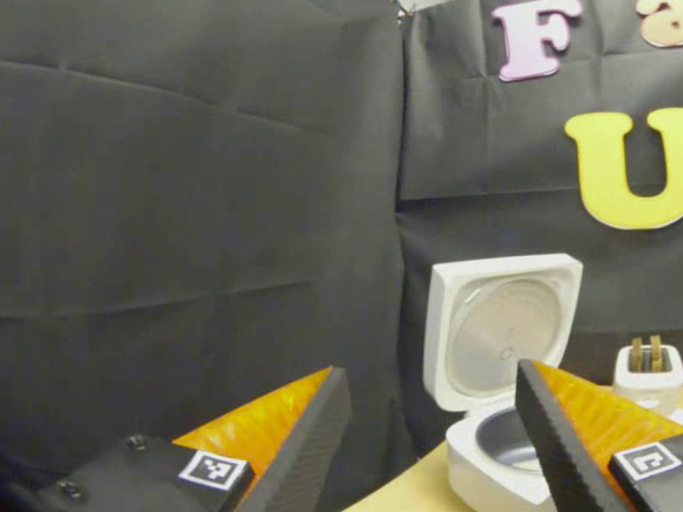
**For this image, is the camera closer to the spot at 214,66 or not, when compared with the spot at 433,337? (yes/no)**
no

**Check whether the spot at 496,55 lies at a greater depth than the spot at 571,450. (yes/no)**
yes

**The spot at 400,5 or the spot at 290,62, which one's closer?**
spot at 290,62

